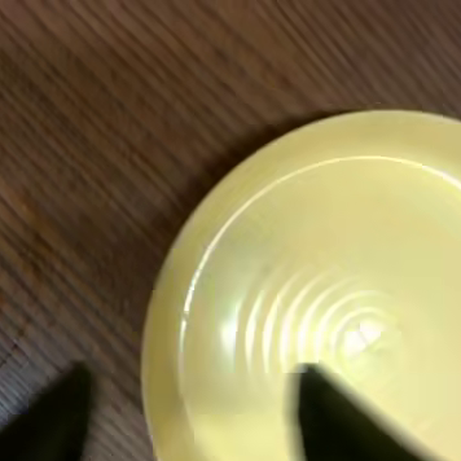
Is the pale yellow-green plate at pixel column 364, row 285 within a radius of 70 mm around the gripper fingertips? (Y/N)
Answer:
N
